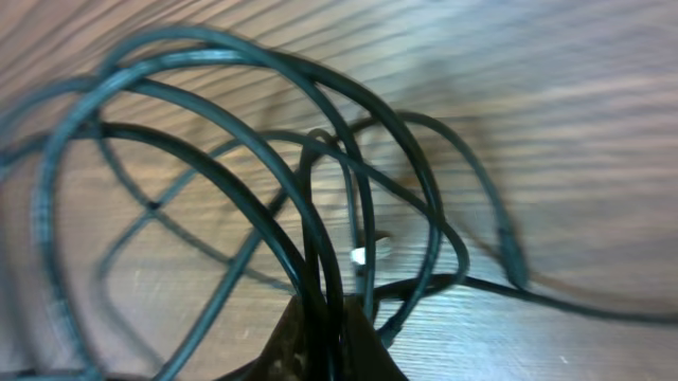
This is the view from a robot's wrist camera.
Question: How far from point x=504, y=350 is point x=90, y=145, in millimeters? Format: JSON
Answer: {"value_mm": 298}

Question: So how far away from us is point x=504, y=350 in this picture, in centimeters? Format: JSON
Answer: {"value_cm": 19.0}

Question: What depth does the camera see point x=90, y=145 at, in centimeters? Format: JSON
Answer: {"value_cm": 24.1}

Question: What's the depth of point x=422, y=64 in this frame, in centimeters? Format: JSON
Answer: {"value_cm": 16.3}

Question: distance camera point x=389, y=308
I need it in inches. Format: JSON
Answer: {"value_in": 8.0}

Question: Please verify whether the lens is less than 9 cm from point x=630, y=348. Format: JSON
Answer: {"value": false}

